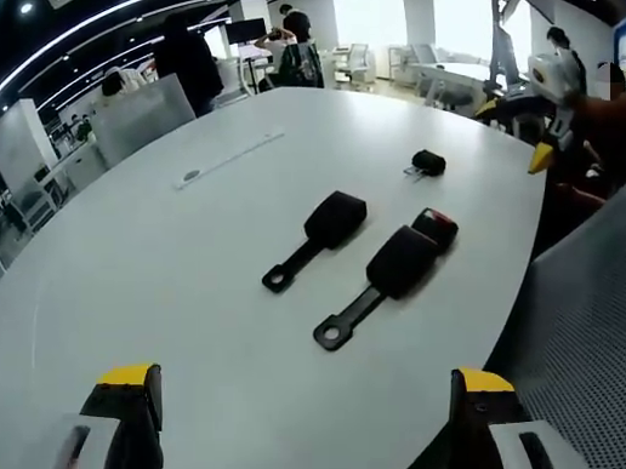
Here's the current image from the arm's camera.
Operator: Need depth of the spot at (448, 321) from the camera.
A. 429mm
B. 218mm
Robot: B
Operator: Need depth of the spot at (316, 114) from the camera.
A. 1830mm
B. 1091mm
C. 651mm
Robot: C
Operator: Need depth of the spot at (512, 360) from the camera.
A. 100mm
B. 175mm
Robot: B
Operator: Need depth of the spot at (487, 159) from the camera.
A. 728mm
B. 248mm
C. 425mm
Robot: C
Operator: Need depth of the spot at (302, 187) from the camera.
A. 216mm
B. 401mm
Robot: B
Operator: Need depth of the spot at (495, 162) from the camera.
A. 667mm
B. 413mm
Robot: B
